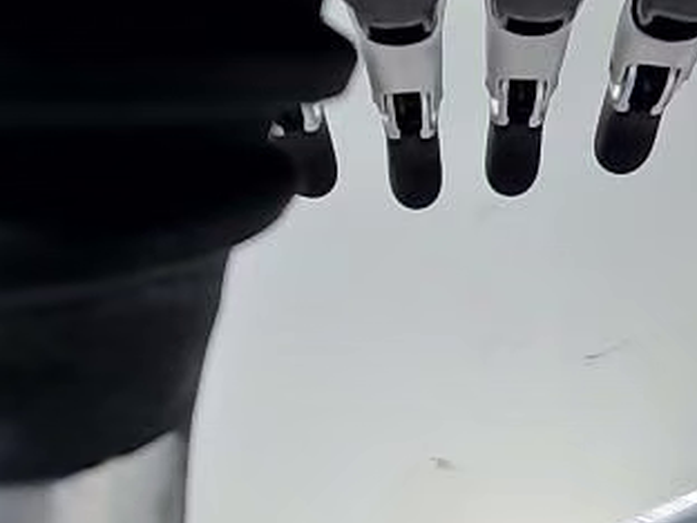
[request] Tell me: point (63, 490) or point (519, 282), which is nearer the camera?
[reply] Point (63, 490)
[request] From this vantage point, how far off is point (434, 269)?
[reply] About 69.4 centimeters
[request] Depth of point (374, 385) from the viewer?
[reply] About 72.5 centimeters
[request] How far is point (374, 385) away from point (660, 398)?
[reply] About 30.0 centimeters
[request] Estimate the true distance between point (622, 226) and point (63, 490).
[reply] About 65.9 centimeters
